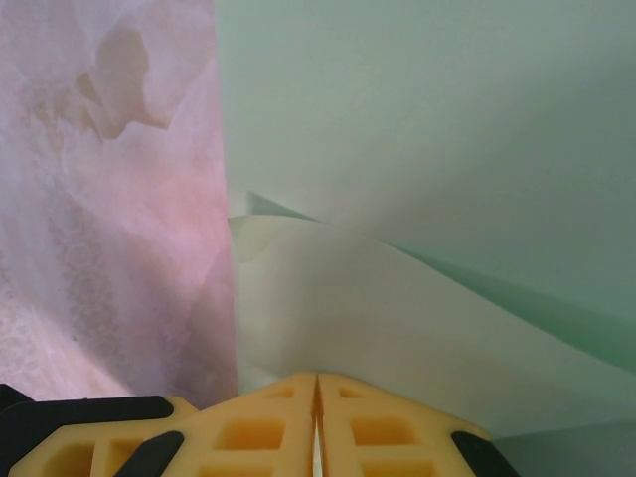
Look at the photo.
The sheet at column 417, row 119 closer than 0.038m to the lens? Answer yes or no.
no
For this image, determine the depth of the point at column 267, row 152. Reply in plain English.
The depth is 0.083m.
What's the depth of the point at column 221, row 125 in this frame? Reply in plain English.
Approximately 0.089m.
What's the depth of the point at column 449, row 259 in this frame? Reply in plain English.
0.066m, roughly.
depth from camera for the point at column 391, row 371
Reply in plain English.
The camera is 0.078m from the point at column 391, row 371.
